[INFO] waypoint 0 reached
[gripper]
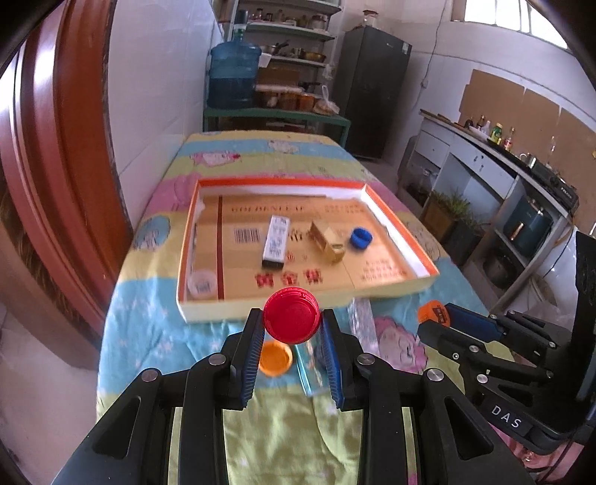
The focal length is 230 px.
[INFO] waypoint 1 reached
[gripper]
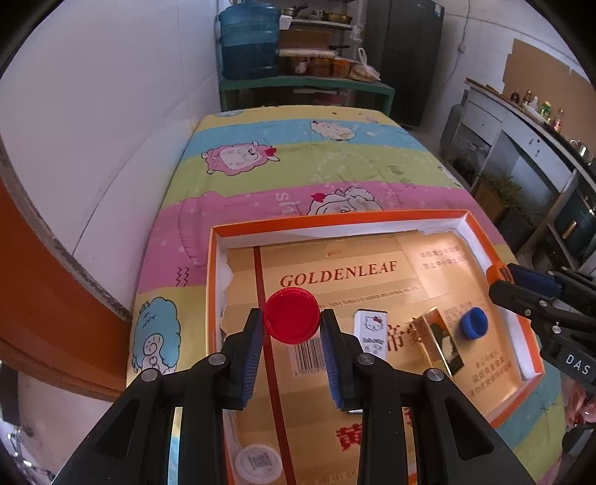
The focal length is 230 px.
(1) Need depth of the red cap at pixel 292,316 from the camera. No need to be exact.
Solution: 12 cm
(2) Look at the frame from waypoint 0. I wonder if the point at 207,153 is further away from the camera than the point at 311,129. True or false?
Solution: false
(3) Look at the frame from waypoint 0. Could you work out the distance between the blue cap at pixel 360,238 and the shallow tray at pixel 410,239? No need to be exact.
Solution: 8 cm
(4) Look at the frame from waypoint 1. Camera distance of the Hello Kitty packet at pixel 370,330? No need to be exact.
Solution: 16 cm
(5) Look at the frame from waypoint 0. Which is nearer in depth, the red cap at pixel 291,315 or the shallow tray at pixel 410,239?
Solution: the red cap
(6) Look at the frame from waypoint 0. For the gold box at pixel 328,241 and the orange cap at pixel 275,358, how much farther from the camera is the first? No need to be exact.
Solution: 10 cm
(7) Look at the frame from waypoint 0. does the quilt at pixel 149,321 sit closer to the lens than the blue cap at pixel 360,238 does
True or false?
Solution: true
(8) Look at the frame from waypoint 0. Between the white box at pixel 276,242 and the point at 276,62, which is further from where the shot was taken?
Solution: the point at 276,62
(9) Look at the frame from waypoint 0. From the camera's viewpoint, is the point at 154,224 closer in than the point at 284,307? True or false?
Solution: false
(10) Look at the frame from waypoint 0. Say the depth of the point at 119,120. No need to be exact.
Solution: 20 cm
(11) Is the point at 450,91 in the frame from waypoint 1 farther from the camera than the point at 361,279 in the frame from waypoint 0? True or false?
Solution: true
